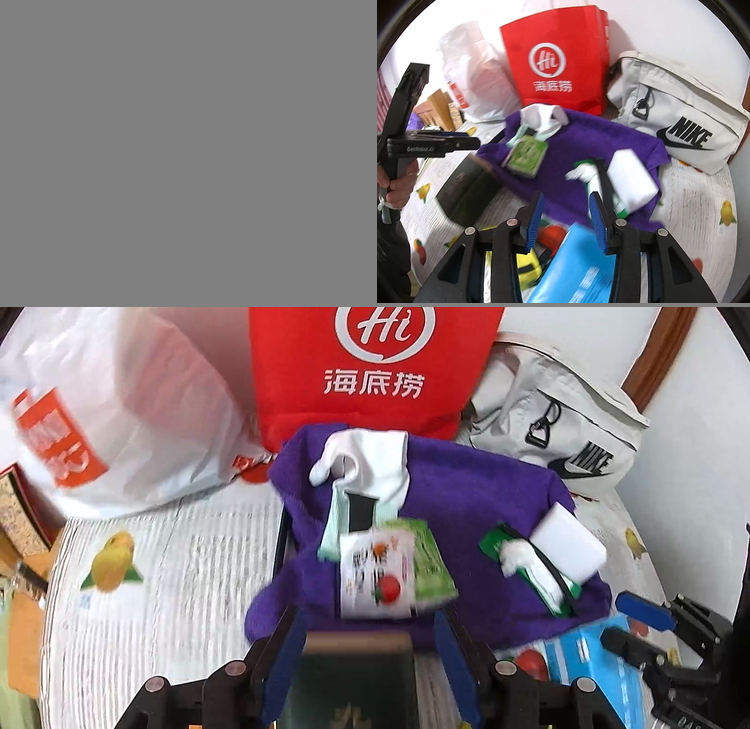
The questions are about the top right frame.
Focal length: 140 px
The white glove seen at (544, 119) is approximately 8.1 centimeters in width.
The depth at the purple cloth seen at (563, 163) is 26.9 centimeters.
Straight-line distance, the blue box seen at (577, 265) to the white plastic bag seen at (477, 79): 42.6 centimeters.
